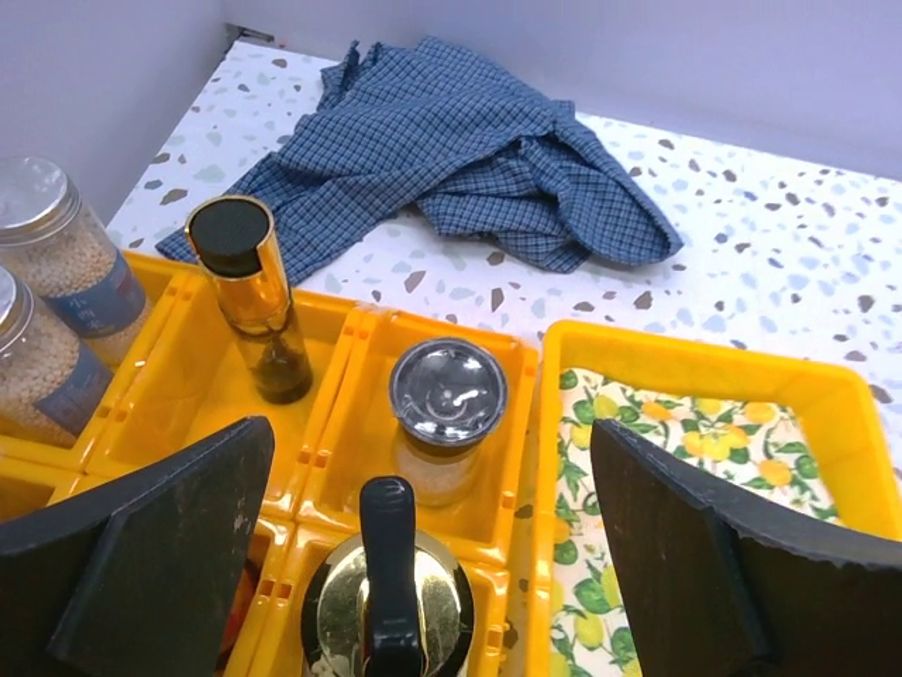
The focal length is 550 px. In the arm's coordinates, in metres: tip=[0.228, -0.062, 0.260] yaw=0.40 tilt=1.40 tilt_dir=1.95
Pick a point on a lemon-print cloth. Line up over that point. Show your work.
Lemon-print cloth: at (747, 443)
Spot straight below the gripper: (410, 580)
Error right in the image ~ 0.250 m
Error up in the image ~ 0.094 m
Image right, in the arm's axes = (cos(yaw), sin(yaw)) = (cos(0.40), sin(0.40)) = (0.921, 0.389)
Image up, in the arm's axes = (-sin(yaw), cos(yaw)) = (-0.389, 0.921)
Move = error right * image right + error up * image up = 0.250 * (0.921, 0.389) + 0.094 * (-0.389, 0.921) = (0.194, 0.184) m
Goal = tip + move = (0.228, -0.062) + (0.194, 0.184) = (0.422, 0.122) m
Distance to move = sqrt(0.194**2 + 0.184**2) = 0.267 m
Lined up to begin with (within 0.02 m)? 0.267 >= 0.02, so no
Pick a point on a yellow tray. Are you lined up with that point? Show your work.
Yellow tray: at (828, 395)
Spot straight below the gripper: (410, 580)
Error right in the image ~ 0.312 m
Error up in the image ~ 0.127 m
Image right, in the arm's axes = (cos(yaw), sin(yaw)) = (cos(0.40), sin(0.40)) = (0.921, 0.389)
Image up, in the arm's axes = (-sin(yaw), cos(yaw)) = (-0.389, 0.921)
Move = error right * image right + error up * image up = 0.312 * (0.921, 0.389) + 0.127 * (-0.389, 0.921) = (0.238, 0.238) m
Goal = tip + move = (0.228, -0.062) + (0.238, 0.238) = (0.466, 0.176) m
Distance to move = sqrt(0.238**2 + 0.238**2) = 0.337 m
Lined up (within 0.02 m)? 0.337 >= 0.02, so no
